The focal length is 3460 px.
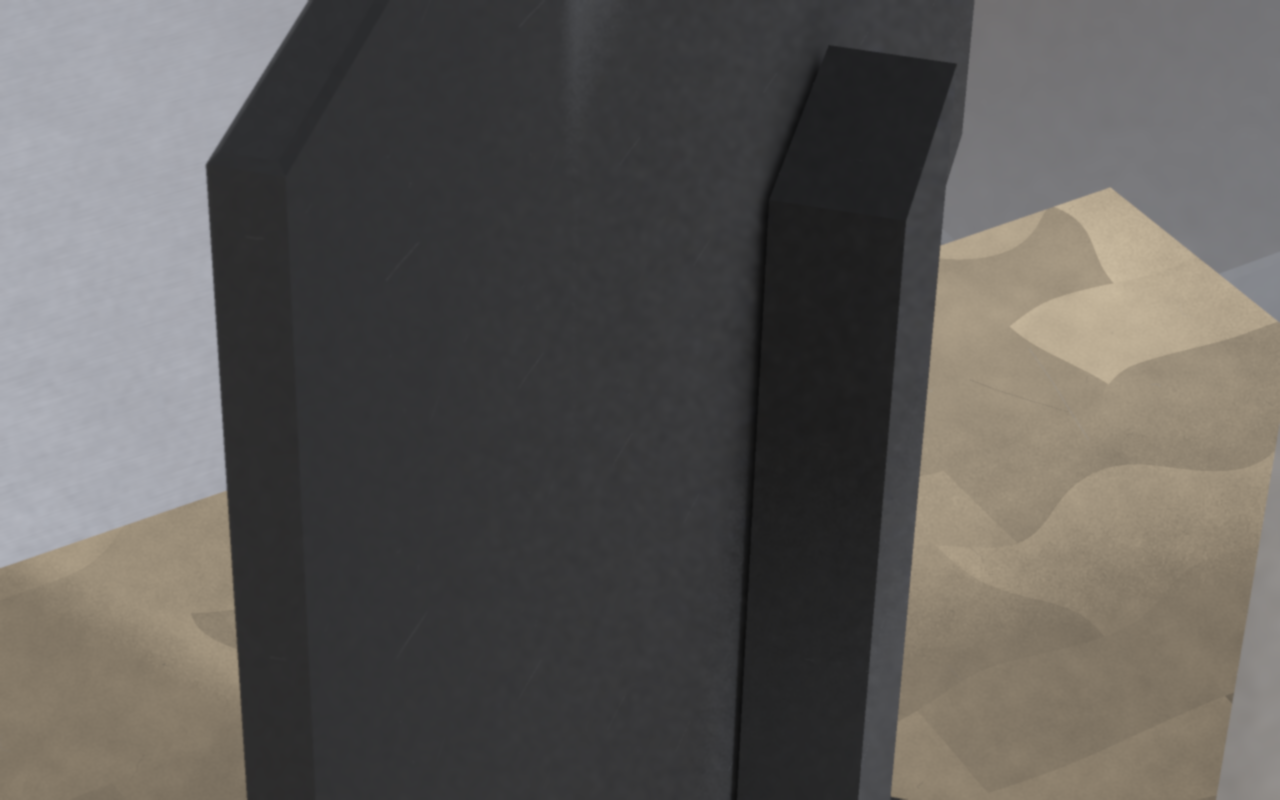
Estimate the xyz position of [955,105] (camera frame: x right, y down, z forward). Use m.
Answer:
(0.085, -0.080, 0.934)

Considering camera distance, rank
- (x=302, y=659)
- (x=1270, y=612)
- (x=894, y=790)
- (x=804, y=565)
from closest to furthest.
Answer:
(x=302, y=659) < (x=1270, y=612) < (x=804, y=565) < (x=894, y=790)

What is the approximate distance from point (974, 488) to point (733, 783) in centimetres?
30.6

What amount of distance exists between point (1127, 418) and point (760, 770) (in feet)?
1.169

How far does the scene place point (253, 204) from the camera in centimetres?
33.1

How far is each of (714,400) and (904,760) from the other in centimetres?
32.6

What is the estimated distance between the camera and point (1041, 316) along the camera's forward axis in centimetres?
107.4

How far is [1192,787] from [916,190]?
328 mm

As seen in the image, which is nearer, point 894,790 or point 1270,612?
point 1270,612

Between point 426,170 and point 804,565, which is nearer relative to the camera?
point 426,170

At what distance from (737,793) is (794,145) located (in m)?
0.148

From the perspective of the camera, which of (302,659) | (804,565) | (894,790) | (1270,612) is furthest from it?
(894,790)

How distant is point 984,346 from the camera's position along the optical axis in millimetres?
1061

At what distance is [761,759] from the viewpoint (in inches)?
27.70

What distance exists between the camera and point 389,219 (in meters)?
0.369

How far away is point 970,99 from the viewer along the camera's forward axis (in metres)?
2.044

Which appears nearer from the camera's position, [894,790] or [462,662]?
[462,662]

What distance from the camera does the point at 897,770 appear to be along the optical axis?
91.0cm

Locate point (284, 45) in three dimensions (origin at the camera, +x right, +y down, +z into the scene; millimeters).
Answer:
(-35, -35, 345)

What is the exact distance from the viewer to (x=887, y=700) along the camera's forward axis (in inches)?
28.80

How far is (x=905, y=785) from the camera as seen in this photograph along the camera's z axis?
0.906 m

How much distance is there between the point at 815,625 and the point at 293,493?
336 millimetres

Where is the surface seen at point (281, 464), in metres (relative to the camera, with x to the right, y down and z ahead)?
(-0.036, 0.007, 0.350)
